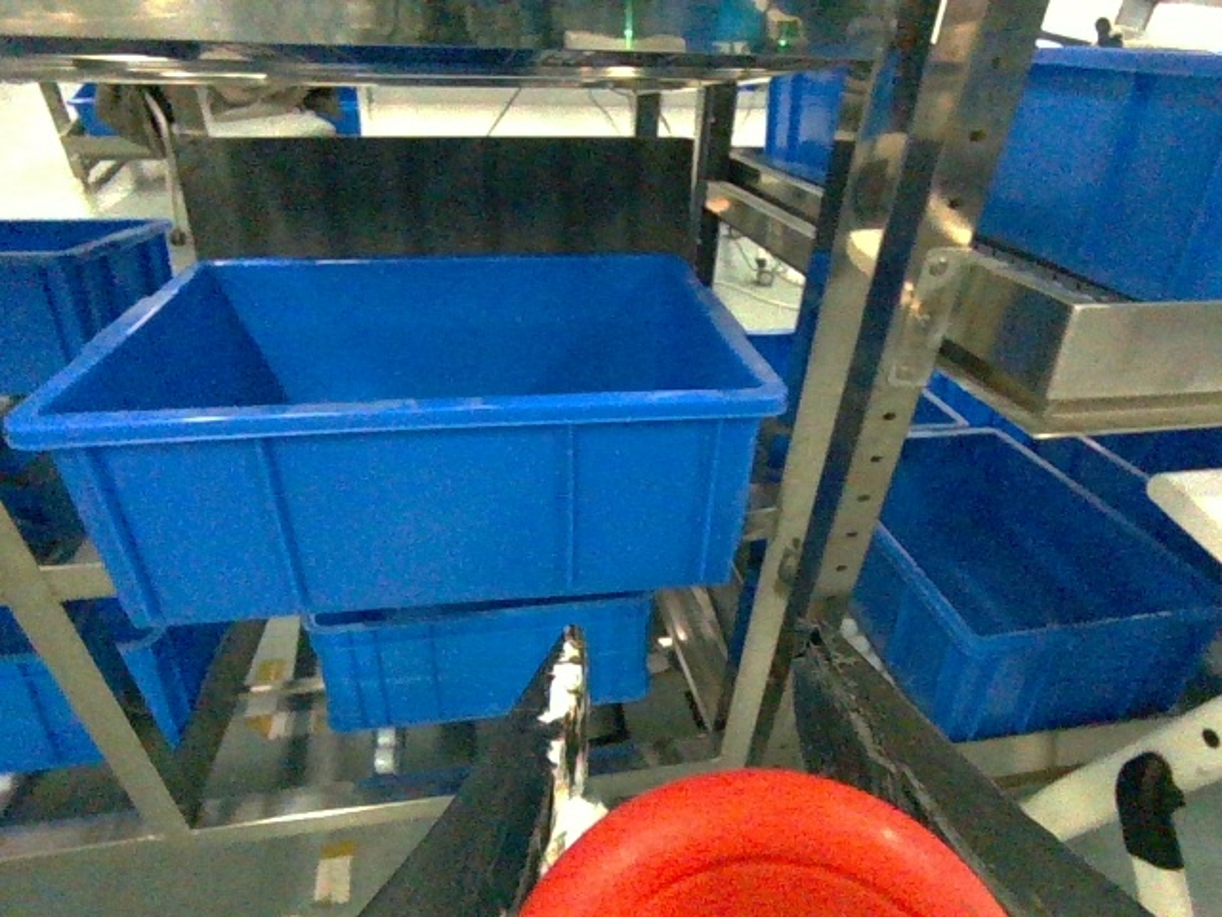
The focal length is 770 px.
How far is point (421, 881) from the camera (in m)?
0.061
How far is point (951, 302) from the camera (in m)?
0.635
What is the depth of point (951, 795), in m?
0.066
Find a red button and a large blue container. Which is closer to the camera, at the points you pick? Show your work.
Red button: at (764, 856), depth ≈ 6.6 cm
Large blue container: at (411, 497), depth ≈ 49.4 cm
Compare the depths: 6.6 < 49.4
Closer to the camera: red button
